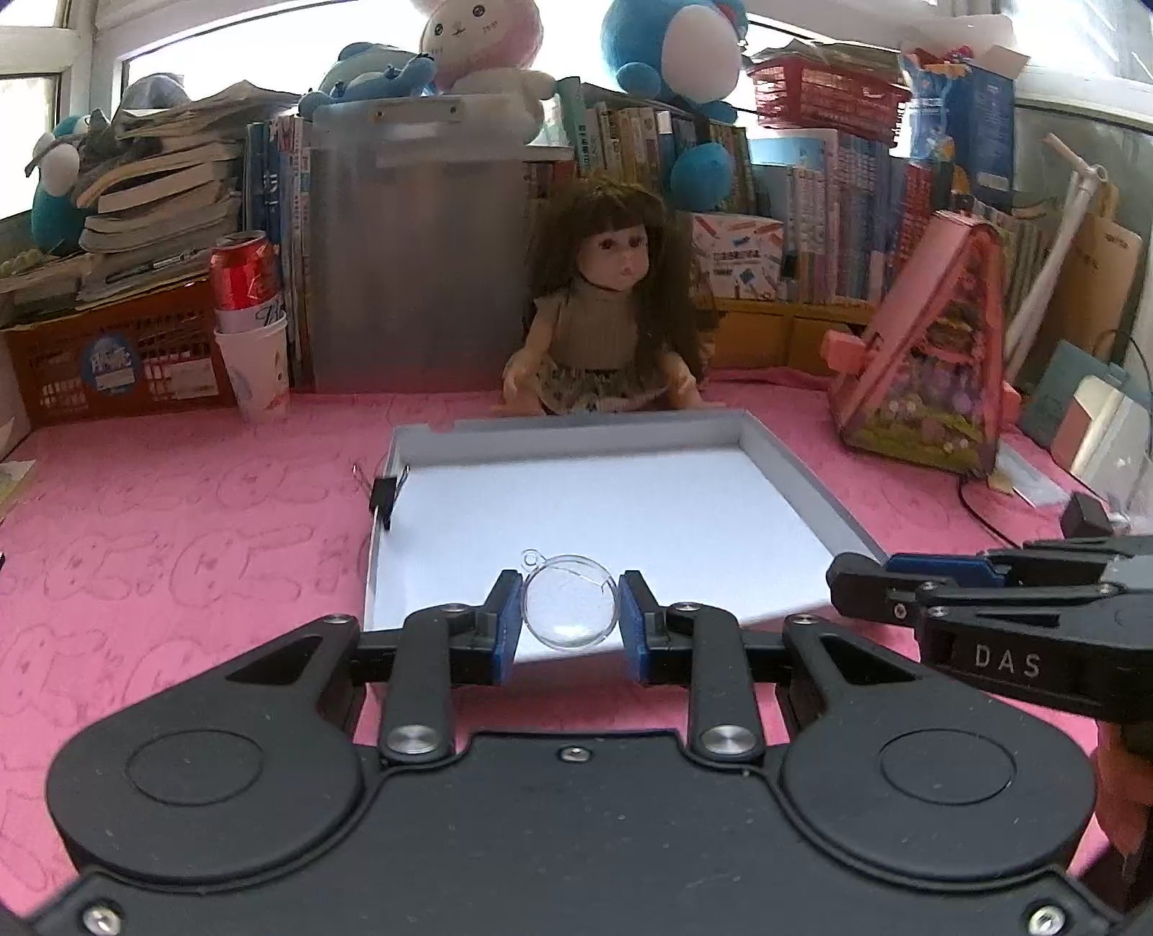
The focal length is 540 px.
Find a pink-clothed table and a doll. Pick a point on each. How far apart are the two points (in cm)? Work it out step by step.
Pink-clothed table: at (180, 519), depth ≈ 32.7 cm
Doll: at (605, 317), depth ≈ 48.6 cm
Offset in the image plane ≈ 37.4 cm
Depth offset = 48.6 − 32.7 = 15.9 cm
Distance = √(offset in the image plane² + depth offset²) = √(37.4² + 15.9²) = 40.6 cm
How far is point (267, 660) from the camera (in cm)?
7.5
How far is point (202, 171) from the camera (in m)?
0.371
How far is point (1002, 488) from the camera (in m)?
0.425
